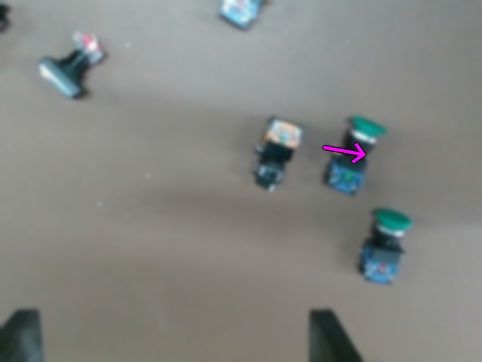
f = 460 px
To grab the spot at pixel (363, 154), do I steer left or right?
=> Right
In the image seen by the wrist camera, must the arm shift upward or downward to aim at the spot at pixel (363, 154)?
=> Up
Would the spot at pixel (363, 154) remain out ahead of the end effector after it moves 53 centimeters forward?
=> No
